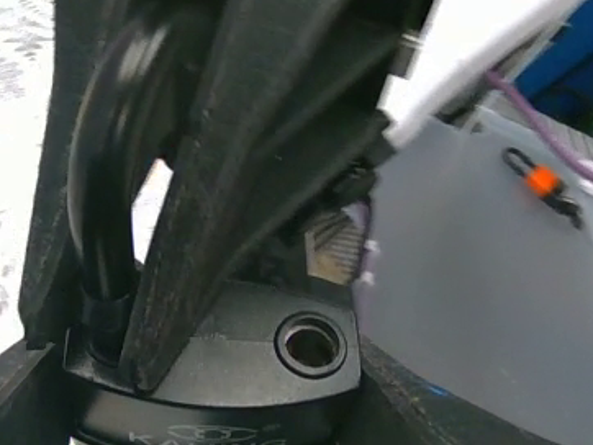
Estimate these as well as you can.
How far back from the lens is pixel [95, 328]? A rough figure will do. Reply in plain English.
Approximately 101 mm.
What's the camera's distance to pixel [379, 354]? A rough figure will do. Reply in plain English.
122 mm.
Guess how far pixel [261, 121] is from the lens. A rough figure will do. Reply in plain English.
I'd estimate 94 mm.
